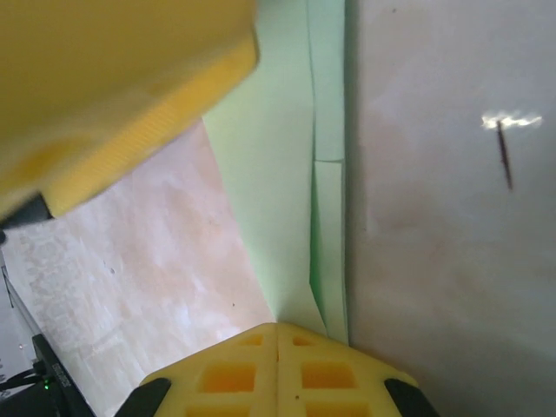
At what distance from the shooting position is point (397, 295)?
68 millimetres

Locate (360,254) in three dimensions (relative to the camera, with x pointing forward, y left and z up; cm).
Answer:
(7.2, -1.7, -0.9)

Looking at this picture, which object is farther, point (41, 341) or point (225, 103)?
point (41, 341)

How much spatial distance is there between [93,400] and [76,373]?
0.037 metres

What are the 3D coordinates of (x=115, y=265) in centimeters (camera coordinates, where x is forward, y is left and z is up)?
(17.3, 8.3, -2.7)

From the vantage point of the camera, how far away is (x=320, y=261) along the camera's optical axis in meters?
0.077

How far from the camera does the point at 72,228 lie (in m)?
0.210

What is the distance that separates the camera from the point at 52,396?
32.8 centimetres

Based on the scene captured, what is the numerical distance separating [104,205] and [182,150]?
0.080 m

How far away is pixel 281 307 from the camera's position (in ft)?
0.296

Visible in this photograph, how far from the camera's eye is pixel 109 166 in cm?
7.1

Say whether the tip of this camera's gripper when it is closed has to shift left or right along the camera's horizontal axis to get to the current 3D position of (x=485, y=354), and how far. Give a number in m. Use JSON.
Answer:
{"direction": "right", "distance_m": 0.035}

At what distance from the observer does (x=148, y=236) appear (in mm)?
139

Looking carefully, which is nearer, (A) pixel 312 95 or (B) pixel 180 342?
(A) pixel 312 95

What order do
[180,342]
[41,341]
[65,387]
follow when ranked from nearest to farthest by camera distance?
[180,342] < [65,387] < [41,341]

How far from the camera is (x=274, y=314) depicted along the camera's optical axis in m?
0.093

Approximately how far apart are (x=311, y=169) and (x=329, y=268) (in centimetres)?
2.2

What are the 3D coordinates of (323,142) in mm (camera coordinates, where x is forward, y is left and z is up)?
(69, -9, 14)

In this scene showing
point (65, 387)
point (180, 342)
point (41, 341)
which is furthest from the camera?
point (41, 341)

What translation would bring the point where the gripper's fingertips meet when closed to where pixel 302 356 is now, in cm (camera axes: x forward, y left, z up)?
(-2.2, -0.5, 0.5)

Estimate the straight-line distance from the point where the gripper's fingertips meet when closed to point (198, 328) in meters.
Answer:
0.046

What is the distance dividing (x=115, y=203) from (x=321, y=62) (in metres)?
0.124

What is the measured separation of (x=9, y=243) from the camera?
41.0 centimetres

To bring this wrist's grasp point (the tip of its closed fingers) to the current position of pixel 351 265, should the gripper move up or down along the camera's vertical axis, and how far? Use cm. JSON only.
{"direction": "up", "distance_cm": 2.4}

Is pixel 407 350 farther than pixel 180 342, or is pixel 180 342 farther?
pixel 180 342

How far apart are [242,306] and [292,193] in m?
0.045

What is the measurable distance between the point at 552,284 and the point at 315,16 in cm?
5.9
